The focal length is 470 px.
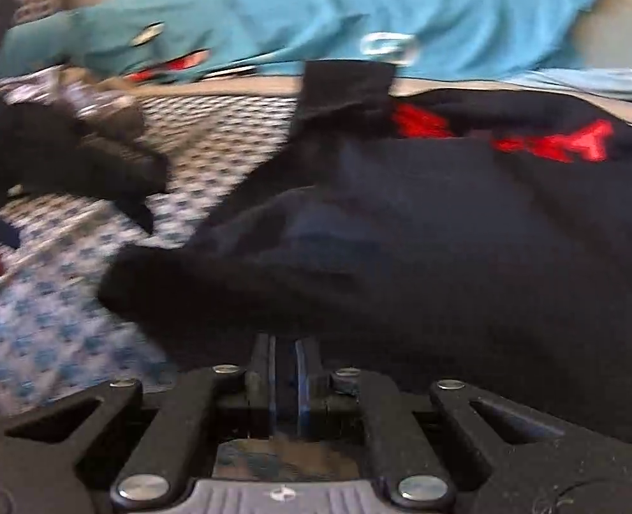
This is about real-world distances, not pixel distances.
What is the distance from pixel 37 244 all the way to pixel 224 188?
16.4 centimetres

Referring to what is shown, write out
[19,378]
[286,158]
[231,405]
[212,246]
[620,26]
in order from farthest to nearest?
1. [620,26]
2. [286,158]
3. [212,246]
4. [19,378]
5. [231,405]

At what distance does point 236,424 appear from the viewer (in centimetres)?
8.8

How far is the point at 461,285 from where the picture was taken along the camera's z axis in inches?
9.96

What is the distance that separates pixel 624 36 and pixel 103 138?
1.917 feet

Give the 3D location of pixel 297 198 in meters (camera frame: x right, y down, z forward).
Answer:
(-0.013, -0.043, 0.345)

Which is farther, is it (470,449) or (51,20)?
(51,20)

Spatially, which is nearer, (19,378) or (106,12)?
(19,378)

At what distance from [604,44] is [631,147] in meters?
0.235

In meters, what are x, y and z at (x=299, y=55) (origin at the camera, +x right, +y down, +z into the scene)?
(-0.020, -0.271, 0.601)

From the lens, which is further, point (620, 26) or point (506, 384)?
point (620, 26)

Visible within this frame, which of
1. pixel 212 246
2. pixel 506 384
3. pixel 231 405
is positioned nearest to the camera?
pixel 231 405

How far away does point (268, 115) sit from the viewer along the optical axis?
539 millimetres

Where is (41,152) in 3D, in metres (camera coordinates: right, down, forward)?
(-0.113, -0.043, 0.170)

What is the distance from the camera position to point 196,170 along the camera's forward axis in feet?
1.413

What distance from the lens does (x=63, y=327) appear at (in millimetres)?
245

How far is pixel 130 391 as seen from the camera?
8.1 cm

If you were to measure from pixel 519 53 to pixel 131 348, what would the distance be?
1.734 ft

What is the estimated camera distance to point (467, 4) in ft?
1.677

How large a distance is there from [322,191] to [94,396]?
0.293 m

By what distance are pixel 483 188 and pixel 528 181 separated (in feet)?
0.136

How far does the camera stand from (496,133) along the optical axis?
1.345 ft

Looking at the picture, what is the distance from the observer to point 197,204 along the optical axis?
37.4cm
